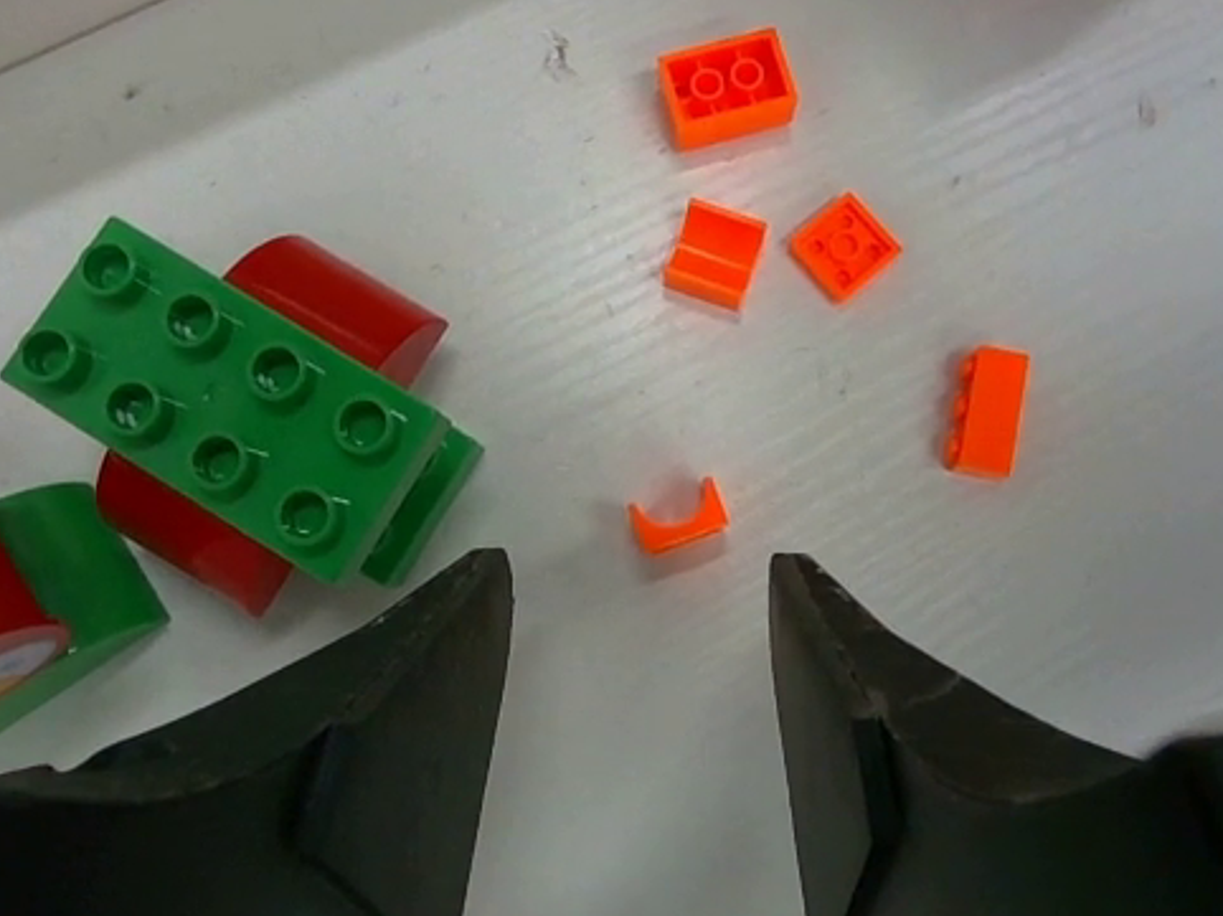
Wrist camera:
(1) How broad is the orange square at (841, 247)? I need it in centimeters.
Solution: It measures about 1.6 cm.
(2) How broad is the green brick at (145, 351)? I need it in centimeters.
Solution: It measures about 3.0 cm.
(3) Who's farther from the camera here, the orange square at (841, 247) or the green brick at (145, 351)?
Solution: The orange square is the more distant one.
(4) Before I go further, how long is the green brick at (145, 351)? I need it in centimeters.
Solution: About 6.3 cm, I think.
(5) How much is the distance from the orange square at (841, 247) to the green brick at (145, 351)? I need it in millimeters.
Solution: Somewhere around 124 mm.
